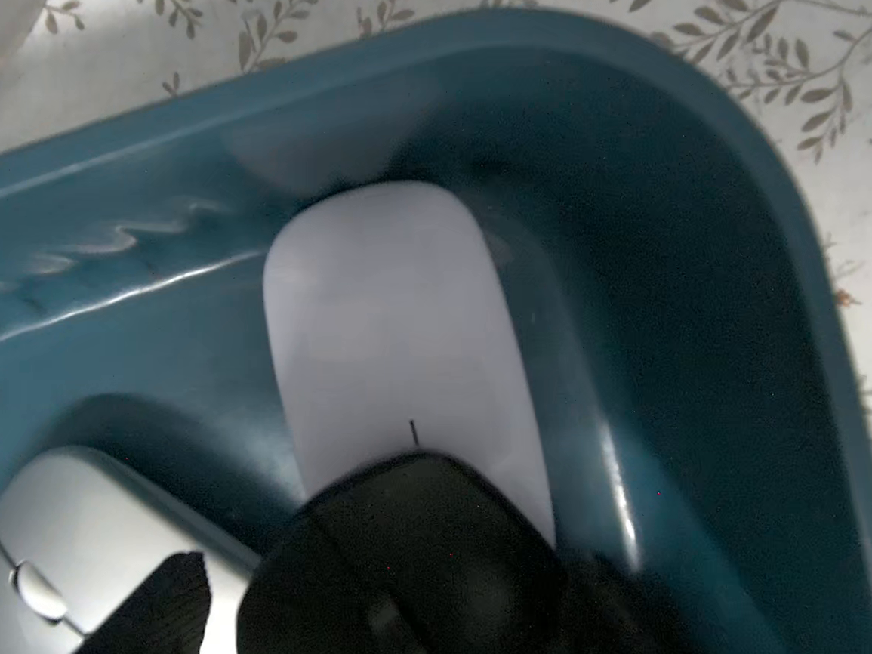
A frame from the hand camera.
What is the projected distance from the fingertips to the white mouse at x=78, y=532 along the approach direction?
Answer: 2 centimetres.
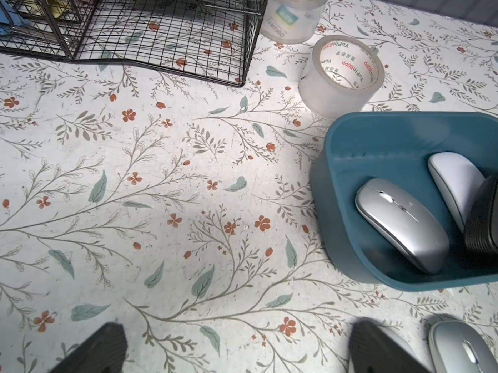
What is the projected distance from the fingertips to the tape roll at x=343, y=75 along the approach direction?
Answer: 33 centimetres.
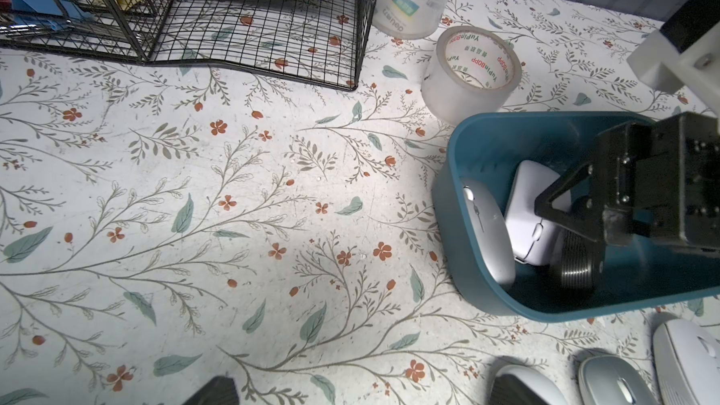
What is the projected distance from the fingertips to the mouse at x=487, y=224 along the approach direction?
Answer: 14 centimetres.
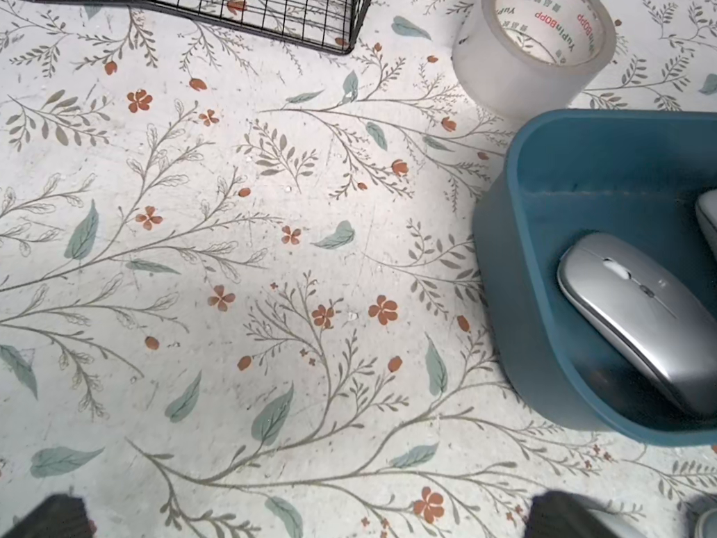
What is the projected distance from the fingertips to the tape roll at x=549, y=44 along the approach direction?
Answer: 33 centimetres.
